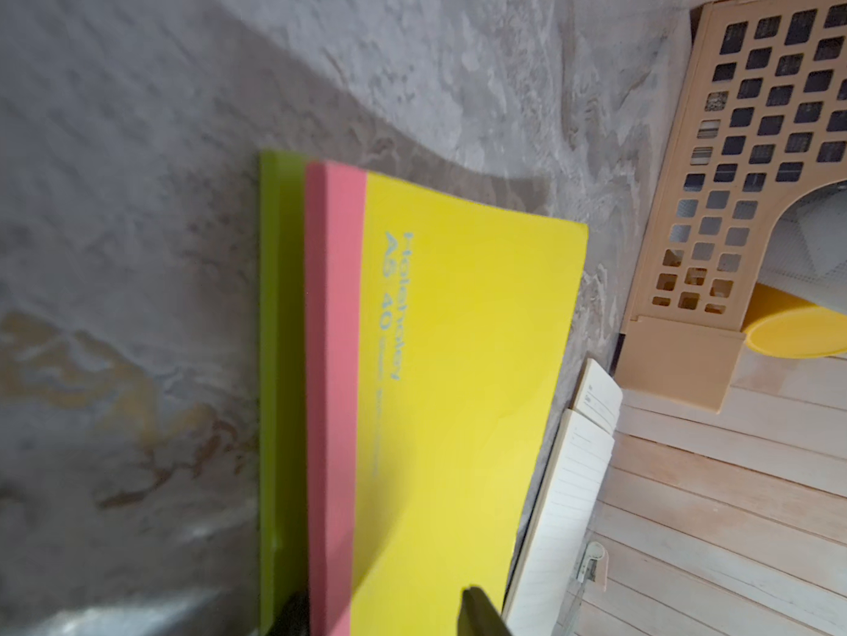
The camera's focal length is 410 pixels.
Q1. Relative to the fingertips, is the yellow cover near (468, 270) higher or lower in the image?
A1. higher

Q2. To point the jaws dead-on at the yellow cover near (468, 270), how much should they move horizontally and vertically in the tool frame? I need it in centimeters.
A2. 2.2 centimeters to the right, then 6.2 centimeters up

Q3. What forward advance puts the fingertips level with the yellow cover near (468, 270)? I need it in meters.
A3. about 0.046 meters

